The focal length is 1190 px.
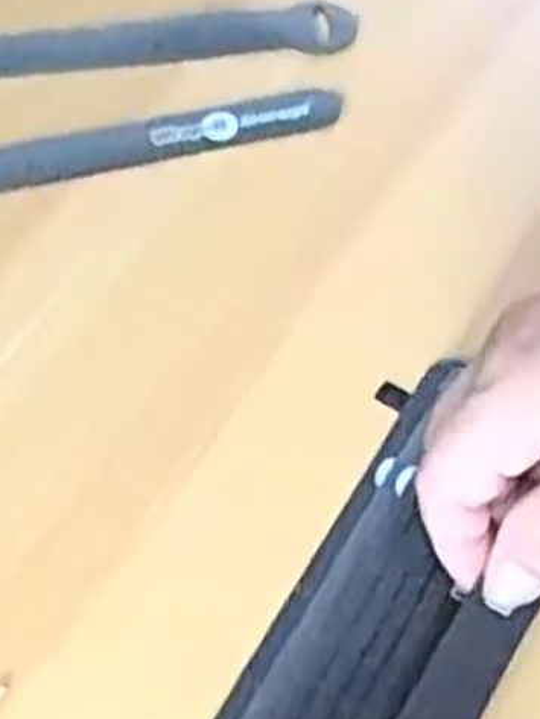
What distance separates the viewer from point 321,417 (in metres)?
0.360

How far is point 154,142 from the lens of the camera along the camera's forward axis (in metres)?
0.411

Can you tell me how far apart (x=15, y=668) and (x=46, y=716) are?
0.049ft

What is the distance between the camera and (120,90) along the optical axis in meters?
0.437

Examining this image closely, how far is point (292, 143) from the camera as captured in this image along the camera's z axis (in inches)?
16.27

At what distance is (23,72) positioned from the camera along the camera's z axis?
43.9 centimetres

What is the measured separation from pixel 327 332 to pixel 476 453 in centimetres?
9.3

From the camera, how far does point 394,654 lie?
0.321 metres

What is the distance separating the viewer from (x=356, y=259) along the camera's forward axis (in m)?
0.400

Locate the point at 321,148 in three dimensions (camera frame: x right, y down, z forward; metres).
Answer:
(0.018, -0.075, 0.417)

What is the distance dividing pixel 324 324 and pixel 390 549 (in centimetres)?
7.9

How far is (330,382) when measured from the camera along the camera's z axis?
1.201 feet

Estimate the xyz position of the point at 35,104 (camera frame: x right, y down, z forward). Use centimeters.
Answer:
(-8.7, -9.6, 44.2)

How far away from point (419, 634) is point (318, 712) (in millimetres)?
33

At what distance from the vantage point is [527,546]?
1.006 feet

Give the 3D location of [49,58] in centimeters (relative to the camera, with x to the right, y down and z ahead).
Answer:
(-8.2, -11.3, 44.1)
